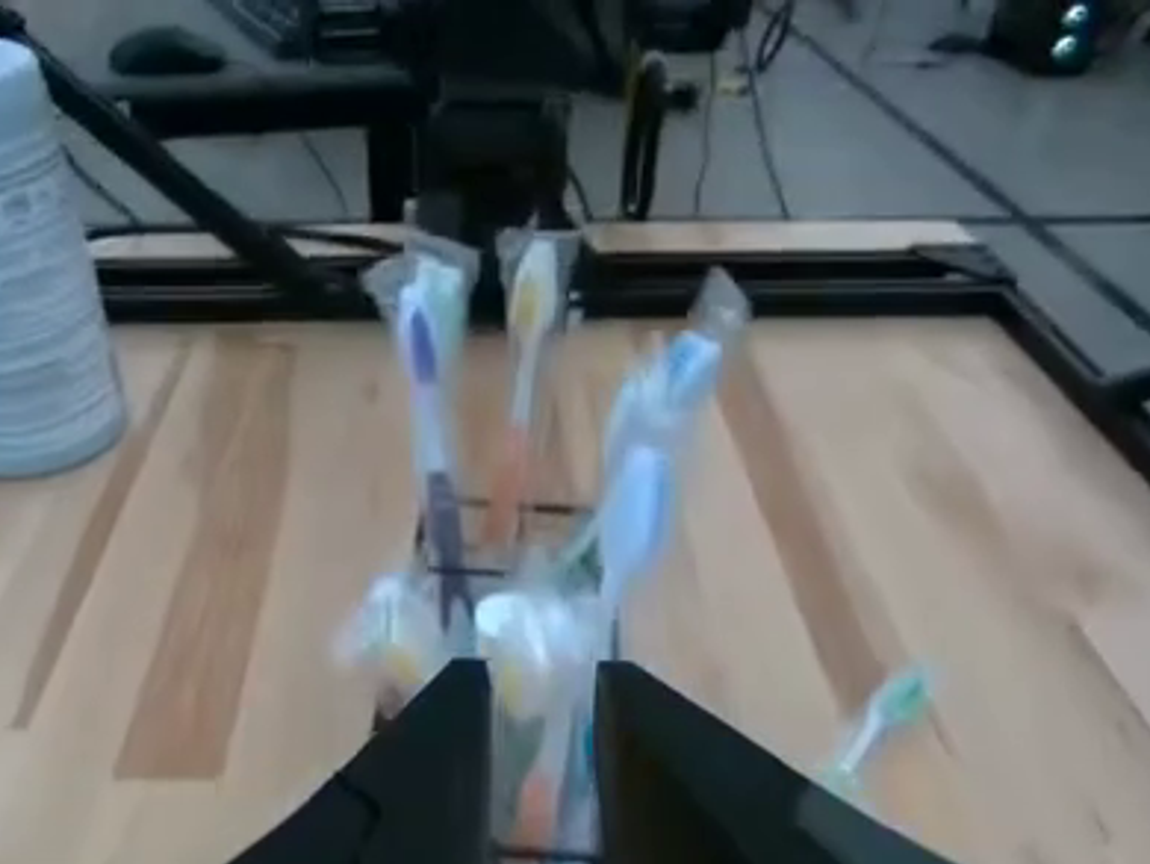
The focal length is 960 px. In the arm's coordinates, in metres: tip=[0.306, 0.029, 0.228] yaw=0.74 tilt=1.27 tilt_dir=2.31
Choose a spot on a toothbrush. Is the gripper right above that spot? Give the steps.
Toothbrush: at (894, 709)
Where the gripper would land: below the picture
Offset right in the picture: about 0.177 m
Offset up in the picture: about 0.204 m
Picture right, in the arm's axes = (cos(yaw), sin(yaw)) = (cos(0.74), sin(0.74)) = (0.738, 0.674)
Picture up, in the arm's axes = (-sin(yaw), cos(yaw)) = (-0.674, 0.738)
Move = offset right * picture right + offset up * picture up = 0.177 * (0.738, 0.674) + 0.204 * (-0.674, 0.738) = (-0.007, 0.270) m
Target = tip + move = (0.306, 0.029) + (-0.007, 0.270) = (0.299, 0.299) m
Length of the move = sqrt((-0.007)^2 + 0.270^2) = 0.270 m
Lined up (within 0.02 m)? 0.270 >= 0.02, so no
